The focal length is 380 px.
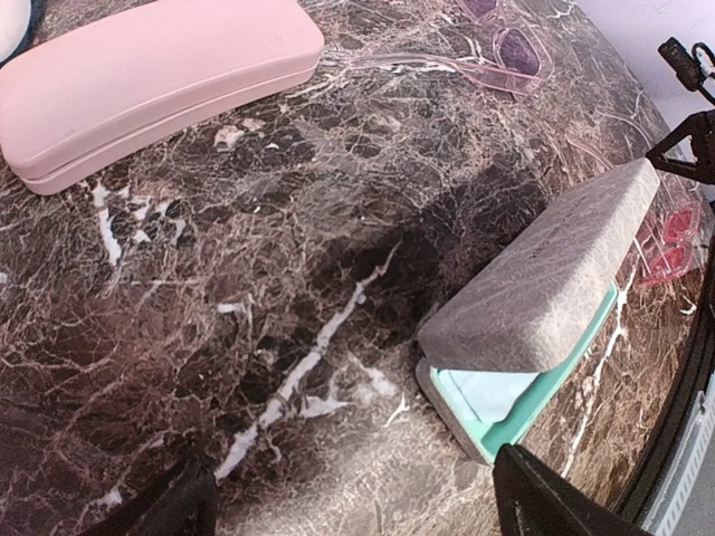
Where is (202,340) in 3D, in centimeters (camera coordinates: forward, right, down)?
(14.4, -5.8, 2.8)

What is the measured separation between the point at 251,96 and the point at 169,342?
12.2 cm

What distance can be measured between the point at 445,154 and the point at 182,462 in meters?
0.21

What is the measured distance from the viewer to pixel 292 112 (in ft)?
0.61

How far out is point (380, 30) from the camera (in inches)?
9.11

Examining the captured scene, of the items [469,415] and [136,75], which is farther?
[469,415]

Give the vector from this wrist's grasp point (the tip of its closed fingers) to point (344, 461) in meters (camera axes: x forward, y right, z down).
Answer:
(0.056, -0.004, 0.027)

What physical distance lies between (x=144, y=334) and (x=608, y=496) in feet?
0.98

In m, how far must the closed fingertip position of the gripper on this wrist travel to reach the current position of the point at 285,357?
0.07

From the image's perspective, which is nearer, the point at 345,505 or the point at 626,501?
the point at 345,505

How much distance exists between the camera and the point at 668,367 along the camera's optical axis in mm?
252

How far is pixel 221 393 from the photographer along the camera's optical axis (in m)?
0.14

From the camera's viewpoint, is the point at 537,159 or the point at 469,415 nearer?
the point at 469,415

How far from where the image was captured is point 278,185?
174 mm

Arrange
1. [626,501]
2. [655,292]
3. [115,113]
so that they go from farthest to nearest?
[655,292] > [626,501] > [115,113]

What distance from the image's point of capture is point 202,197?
0.16 m

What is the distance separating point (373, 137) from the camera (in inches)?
7.88

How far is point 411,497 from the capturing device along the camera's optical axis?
0.502 feet

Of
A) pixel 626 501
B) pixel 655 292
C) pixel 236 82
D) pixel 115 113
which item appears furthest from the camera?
pixel 655 292

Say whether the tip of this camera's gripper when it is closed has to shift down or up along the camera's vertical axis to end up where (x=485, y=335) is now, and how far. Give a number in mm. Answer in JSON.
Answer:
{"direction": "up", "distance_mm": 33}

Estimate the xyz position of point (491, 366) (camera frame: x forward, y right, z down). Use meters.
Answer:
(0.117, 0.047, 0.032)

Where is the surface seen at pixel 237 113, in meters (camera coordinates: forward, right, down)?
(0.177, -0.056, -0.078)

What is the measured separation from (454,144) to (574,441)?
0.20 meters

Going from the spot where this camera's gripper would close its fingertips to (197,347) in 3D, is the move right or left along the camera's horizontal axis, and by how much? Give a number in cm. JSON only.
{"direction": "left", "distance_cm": 6.2}

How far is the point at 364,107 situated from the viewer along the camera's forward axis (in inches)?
8.05

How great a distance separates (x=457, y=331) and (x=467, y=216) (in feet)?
0.33

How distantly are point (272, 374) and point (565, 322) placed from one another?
4.35 inches
